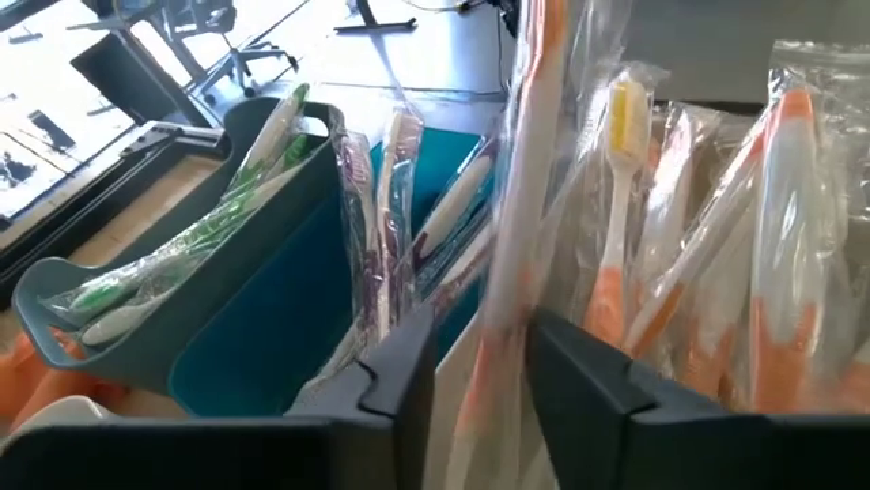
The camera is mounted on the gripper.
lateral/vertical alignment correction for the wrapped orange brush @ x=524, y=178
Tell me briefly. Move 7mm right and 35mm up.
